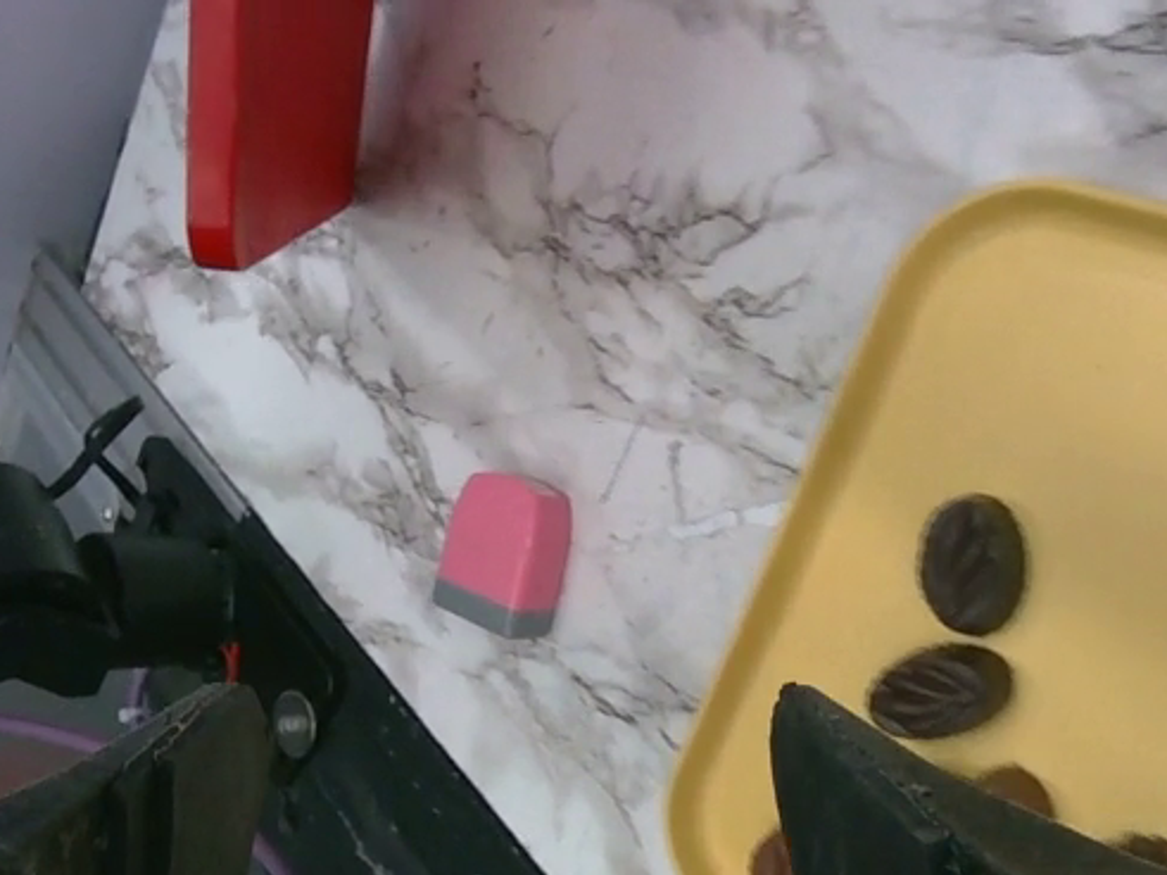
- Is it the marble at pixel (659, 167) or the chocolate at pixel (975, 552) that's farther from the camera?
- the marble
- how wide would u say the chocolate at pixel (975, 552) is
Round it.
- 1 in
